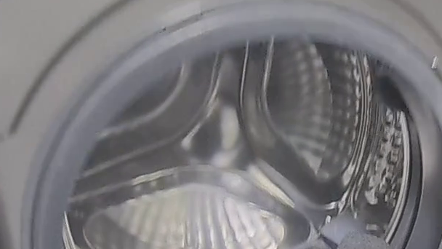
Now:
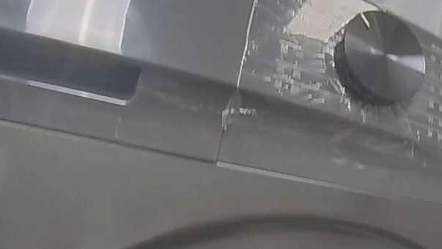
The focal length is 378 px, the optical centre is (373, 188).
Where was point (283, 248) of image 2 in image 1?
out of view
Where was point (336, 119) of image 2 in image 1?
out of view
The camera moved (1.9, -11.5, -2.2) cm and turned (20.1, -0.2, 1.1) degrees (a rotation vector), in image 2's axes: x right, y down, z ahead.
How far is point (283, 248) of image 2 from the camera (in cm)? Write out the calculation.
Match in image 1: out of view, so can't triangulate
Depth ≈ 22.6 cm
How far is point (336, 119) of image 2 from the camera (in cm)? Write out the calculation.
Match in image 1: out of view, so can't triangulate
Depth ≈ 21.6 cm
